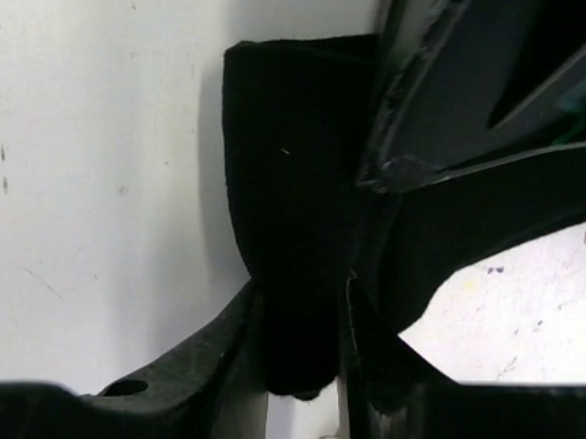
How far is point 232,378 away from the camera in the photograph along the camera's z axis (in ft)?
0.264

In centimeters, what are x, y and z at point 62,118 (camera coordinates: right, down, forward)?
(-5.6, -2.5, 13.3)

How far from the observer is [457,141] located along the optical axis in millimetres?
119

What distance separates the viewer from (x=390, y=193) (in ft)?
0.493

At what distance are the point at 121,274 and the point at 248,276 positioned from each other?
0.116 feet

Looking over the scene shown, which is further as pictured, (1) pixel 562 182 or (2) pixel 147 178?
(1) pixel 562 182

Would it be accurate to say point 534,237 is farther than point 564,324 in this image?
No

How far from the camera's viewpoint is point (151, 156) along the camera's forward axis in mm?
141

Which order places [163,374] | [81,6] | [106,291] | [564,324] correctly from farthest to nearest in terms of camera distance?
[564,324]
[106,291]
[81,6]
[163,374]

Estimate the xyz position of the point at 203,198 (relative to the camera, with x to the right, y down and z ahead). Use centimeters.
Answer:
(-2.4, -0.6, 14.8)

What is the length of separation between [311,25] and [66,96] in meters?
0.063

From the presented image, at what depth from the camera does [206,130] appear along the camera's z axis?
5.58 inches

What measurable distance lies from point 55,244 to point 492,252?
0.423 ft

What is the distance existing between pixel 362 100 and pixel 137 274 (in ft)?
0.253

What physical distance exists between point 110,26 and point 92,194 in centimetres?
4.2

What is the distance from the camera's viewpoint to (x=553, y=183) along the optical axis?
0.165 metres

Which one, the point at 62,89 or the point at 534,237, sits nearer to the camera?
the point at 62,89

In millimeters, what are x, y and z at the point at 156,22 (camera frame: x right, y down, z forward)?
(-32, -47, 130)

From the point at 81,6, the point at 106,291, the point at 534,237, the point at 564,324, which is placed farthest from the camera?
the point at 564,324

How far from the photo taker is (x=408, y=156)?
0.125 meters

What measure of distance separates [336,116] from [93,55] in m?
0.060

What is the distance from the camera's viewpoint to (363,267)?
15.6 centimetres

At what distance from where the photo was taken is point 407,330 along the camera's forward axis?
0.589 ft
